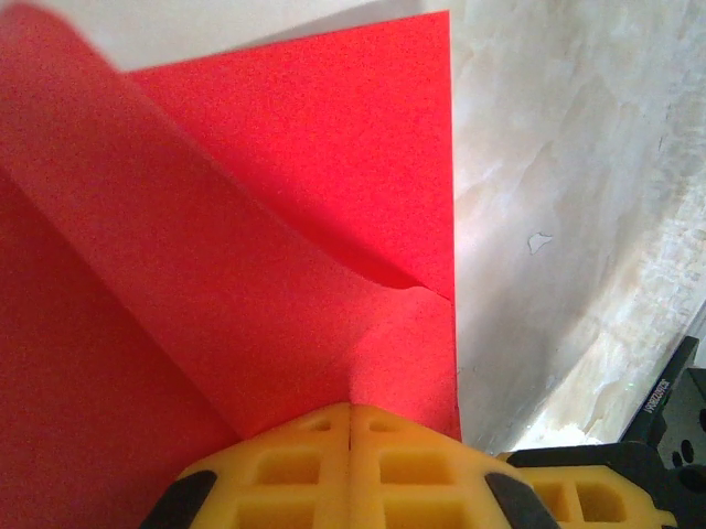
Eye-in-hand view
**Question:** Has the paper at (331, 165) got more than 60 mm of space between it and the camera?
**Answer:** Yes.

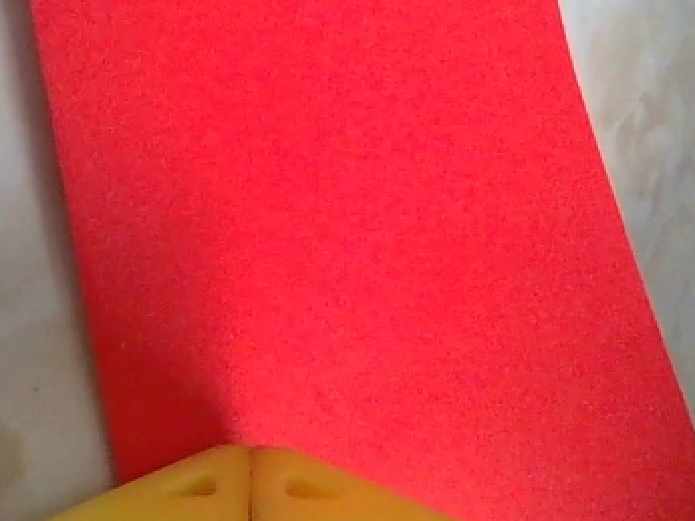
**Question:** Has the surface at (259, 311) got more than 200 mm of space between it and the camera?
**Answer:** No.

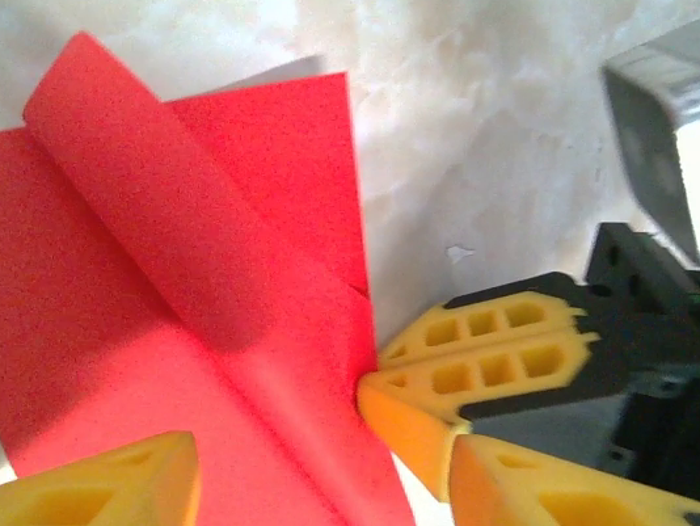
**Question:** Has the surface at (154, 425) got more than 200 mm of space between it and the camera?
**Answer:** No.

